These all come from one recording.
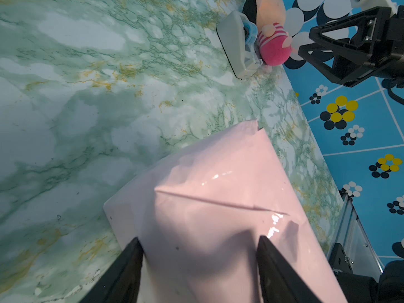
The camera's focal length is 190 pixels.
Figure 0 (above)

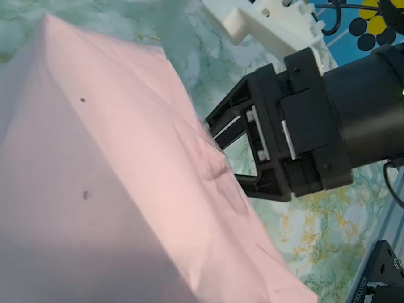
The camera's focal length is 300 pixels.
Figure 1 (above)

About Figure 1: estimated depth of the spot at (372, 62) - 7 inches
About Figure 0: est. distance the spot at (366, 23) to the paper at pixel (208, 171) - 12 inches
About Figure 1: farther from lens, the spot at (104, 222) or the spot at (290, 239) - the spot at (290, 239)
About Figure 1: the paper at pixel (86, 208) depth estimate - 3 inches
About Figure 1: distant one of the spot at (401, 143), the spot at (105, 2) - the spot at (105, 2)
